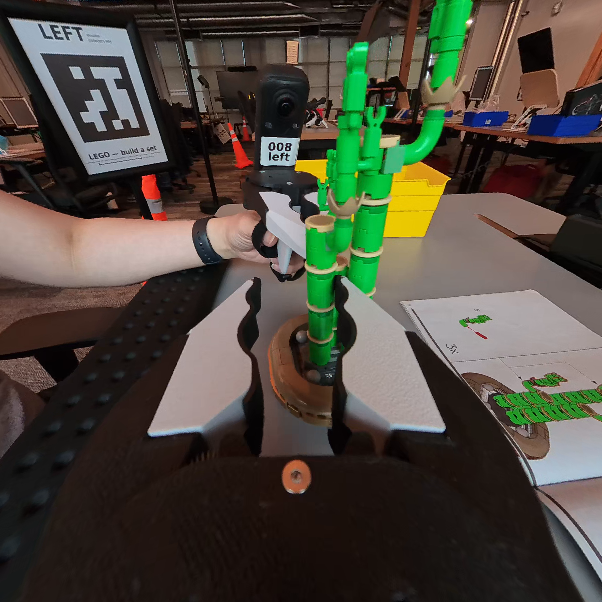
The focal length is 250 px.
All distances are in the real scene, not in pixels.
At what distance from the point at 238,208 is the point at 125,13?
18.08 inches

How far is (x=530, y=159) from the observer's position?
10.759 feet

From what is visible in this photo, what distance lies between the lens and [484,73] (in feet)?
9.924

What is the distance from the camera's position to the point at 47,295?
1.628 metres

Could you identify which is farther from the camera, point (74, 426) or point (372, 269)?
point (74, 426)

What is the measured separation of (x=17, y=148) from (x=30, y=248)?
3.045 m

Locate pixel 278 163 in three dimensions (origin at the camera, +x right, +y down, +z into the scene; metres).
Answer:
(-0.024, -0.148, 0.271)

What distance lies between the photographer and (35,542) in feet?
0.434

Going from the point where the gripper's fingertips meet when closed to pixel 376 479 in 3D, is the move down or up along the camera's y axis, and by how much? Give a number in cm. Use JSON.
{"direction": "down", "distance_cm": 4.8}

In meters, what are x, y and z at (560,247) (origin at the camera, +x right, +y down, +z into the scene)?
(0.401, -0.083, 0.390)

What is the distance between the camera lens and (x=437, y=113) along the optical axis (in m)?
0.097

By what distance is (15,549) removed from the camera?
0.130 metres

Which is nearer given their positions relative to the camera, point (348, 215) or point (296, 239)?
point (348, 215)

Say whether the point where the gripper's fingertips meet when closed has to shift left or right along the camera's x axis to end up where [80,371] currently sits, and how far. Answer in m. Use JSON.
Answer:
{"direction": "left", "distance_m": 0.192}

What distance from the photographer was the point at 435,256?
0.411m

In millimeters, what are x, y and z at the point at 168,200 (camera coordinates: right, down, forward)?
(-1690, -1282, 3223)

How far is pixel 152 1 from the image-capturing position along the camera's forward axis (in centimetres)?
479.2

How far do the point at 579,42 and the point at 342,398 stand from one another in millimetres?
7173

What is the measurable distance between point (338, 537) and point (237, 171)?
206.48 inches

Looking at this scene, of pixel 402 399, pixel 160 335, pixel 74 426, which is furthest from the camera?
pixel 160 335

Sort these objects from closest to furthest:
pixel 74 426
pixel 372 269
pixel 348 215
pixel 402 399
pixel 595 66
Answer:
pixel 402 399, pixel 348 215, pixel 372 269, pixel 74 426, pixel 595 66

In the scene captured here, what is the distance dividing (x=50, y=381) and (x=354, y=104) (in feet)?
5.043

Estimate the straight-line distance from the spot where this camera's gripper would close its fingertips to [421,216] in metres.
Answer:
0.382

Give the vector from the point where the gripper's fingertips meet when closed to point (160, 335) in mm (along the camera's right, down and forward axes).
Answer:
(-139, 48, 99)

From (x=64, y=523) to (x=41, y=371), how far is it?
1582 mm

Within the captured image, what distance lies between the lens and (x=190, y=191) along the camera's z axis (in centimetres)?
351.6

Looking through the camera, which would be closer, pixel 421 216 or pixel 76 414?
pixel 76 414
